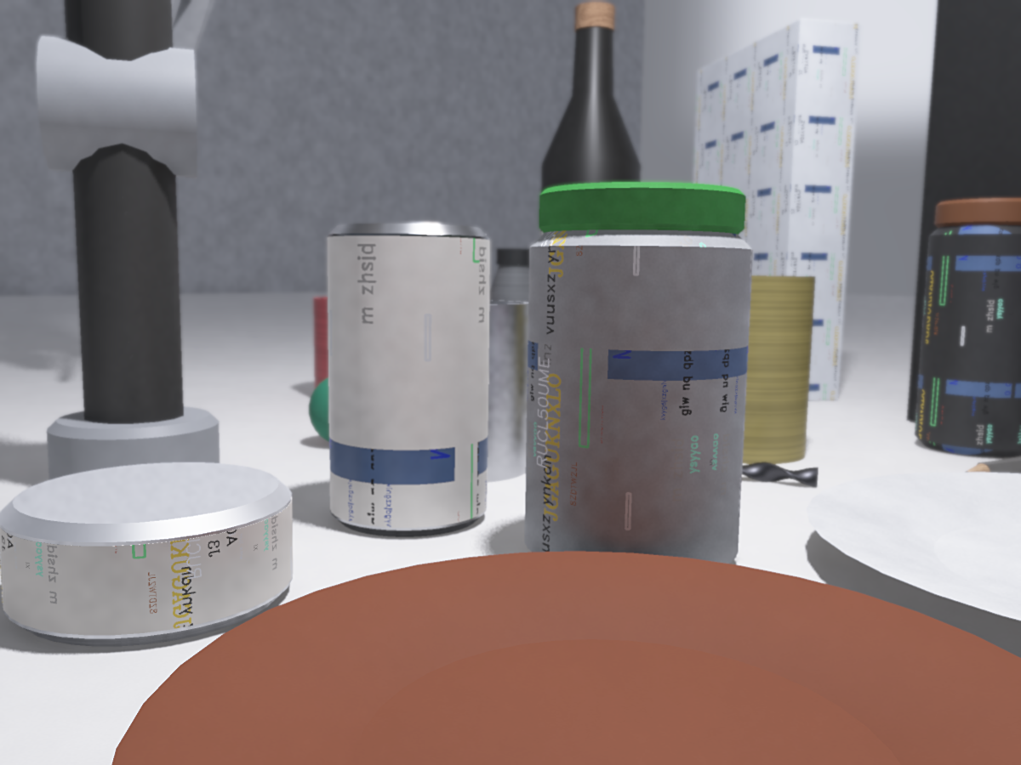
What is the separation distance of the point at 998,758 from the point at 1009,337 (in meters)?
0.389

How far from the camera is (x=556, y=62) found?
4893mm

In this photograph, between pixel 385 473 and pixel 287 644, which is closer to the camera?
pixel 287 644

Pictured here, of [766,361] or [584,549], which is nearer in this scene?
[584,549]

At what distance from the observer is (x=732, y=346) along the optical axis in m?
0.288

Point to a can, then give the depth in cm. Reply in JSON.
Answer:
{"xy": [407, 376], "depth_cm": 33.4}

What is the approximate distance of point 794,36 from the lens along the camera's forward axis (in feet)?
2.294

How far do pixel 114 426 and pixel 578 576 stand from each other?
0.750 feet

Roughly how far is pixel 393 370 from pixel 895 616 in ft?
0.622

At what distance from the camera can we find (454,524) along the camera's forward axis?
34.9 cm

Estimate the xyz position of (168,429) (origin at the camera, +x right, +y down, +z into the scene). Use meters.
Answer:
(-0.150, 0.021, 0.386)

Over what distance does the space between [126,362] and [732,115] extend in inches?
23.84

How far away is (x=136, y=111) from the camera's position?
36.9cm

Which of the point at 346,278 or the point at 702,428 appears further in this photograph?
the point at 346,278

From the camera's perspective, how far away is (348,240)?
1.096ft

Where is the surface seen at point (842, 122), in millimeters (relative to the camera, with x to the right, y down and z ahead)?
(268, -210, 710)

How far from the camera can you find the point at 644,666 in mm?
226

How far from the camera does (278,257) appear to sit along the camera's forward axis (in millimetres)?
3598
